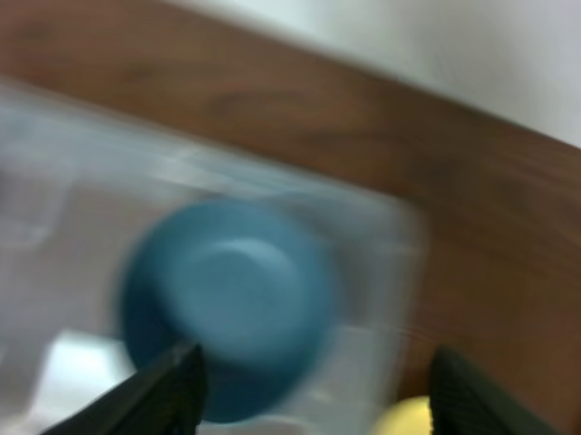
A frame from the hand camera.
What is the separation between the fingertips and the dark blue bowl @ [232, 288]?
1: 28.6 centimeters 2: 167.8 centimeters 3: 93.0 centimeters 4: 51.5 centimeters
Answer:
1
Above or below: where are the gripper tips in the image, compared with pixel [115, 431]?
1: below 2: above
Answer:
2
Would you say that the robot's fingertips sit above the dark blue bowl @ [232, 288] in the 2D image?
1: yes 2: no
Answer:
2
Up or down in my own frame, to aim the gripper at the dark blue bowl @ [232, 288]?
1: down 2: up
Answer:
1
